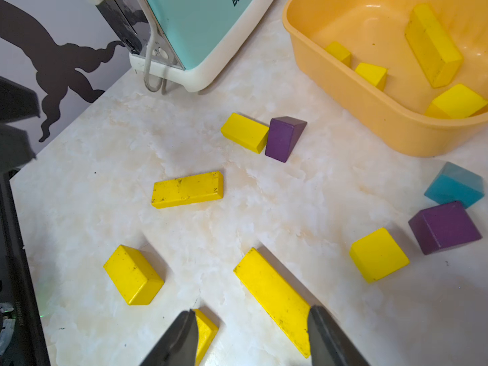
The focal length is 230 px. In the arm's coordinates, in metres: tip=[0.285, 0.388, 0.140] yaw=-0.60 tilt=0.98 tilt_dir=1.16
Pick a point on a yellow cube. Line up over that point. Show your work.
Yellow cube: pixel (138, 282)
Where the gripper would land: (289, 323)
Offset right in the picture ≈ -0.147 m
Offset up in the picture ≈ 0.032 m
Picture right, in the arm's axes = (cos(yaw), sin(yaw)) = (cos(-0.60), sin(-0.60)) = (0.825, -0.565)
Picture up, in the arm's axes = (-sin(yaw), cos(yaw)) = (0.565, 0.825)
Move = offset right × picture right + offset up × picture up = -0.147 × (0.825, -0.565) + 0.032 × (0.565, 0.825) = (-0.103, 0.109) m
New position = tip + move = (0.285, 0.388) + (-0.103, 0.109) = (0.182, 0.497) m
Distance to move = √((-0.103)² + 0.109²) = 0.150 m
Lined up before moving (within 0.02 m)? 0.150 ≥ 0.02, so no
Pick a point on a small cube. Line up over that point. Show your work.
Small cube: pixel (442, 225)
Where the gripper would land: (289, 323)
Offset right in the picture ≈ 0.124 m
Offset up in the picture ≈ 0.063 m
Picture right, in the arm's axes = (cos(yaw), sin(yaw)) = (cos(-0.60), sin(-0.60)) = (0.825, -0.565)
Picture up, in the arm's axes = (-sin(yaw), cos(yaw)) = (0.565, 0.825)
Move = offset right × picture right + offset up × picture up = 0.124 × (0.825, -0.565) + 0.063 × (0.565, 0.825) = (0.138, -0.018) m
New position = tip + move = (0.285, 0.388) + (0.138, -0.018) = (0.423, 0.370) m
Distance to move = √(0.138² + (-0.018)²) = 0.139 m
Lined up before moving (within 0.02 m)? 0.139 ≥ 0.02, so no
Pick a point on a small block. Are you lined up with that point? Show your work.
Small block: pixel (198, 188)
Where the gripper would land: (289, 323)
Offset right in the picture ≈ -0.097 m
Offset up in the picture ≈ 0.131 m
Picture right, in the arm's axes = (cos(yaw), sin(yaw)) = (cos(-0.60), sin(-0.60)) = (0.825, -0.565)
Picture up, in the arm's axes = (-sin(yaw), cos(yaw)) = (0.565, 0.825)
Move = offset right × picture right + offset up × picture up = -0.097 × (0.825, -0.565) + 0.131 × (0.565, 0.825) = (-0.006, 0.163) m
New position = tip + move = (0.285, 0.388) + (-0.006, 0.163) = (0.279, 0.551) m
Distance to move = √((-0.006)² + 0.163²) = 0.163 m
Lined up (within 0.02 m)? 0.163 ≥ 0.02, so no
